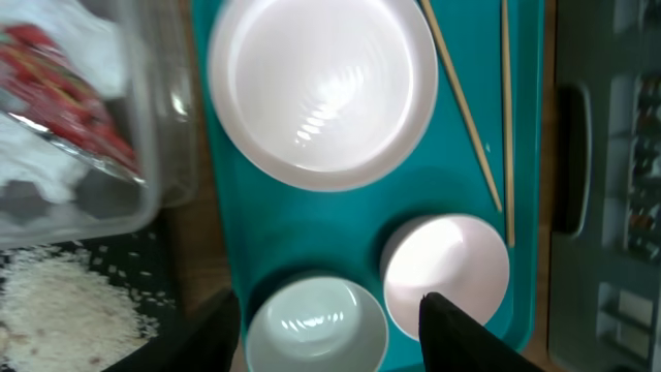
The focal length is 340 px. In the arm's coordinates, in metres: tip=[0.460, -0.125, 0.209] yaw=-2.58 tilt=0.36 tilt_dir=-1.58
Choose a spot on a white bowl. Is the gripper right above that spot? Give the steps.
White bowl: pixel (444, 257)
Spot straight below the gripper: (283, 188)
Gap right in the image ≈ 0.160 m
Gap up in the image ≈ -0.075 m
Image right, in the arm's axes = (cos(yaw), sin(yaw)) = (cos(-2.58), sin(-2.58)) = (-0.846, -0.533)
Image up, in the arm's axes = (-sin(yaw), cos(yaw)) = (0.533, -0.846)
Move = gap right * image right + gap up * image up = 0.160 * (-0.846, -0.533) + (-0.075) * (0.533, -0.846) = (-0.175, -0.022) m
New position = tip + move = (0.460, -0.125) + (-0.175, -0.022) = (0.285, -0.147) m
Distance to move = sqrt((-0.175)^2 + (-0.022)^2) = 0.176 m
Lined up (within 0.02 m)? 0.176 >= 0.02, so no
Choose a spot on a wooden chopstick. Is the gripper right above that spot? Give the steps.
Wooden chopstick: pixel (476, 134)
Spot straight below the gripper: (283, 188)
Gap right in the image ≈ 0.183 m
Gap up in the image ≈ 0.048 m
Image right, in the arm's axes = (cos(yaw), sin(yaw)) = (cos(-2.58), sin(-2.58)) = (-0.846, -0.533)
Image up, in the arm's axes = (-sin(yaw), cos(yaw)) = (0.533, -0.846)
Move = gap right * image right + gap up * image up = 0.183 * (-0.846, -0.533) + 0.048 * (0.533, -0.846) = (-0.129, -0.138) m
New position = tip + move = (0.460, -0.125) + (-0.129, -0.138) = (0.331, -0.263) m
Distance to move = sqrt((-0.129)^2 + (-0.138)^2) = 0.189 m
Lined up (within 0.02 m)? 0.189 >= 0.02, so no
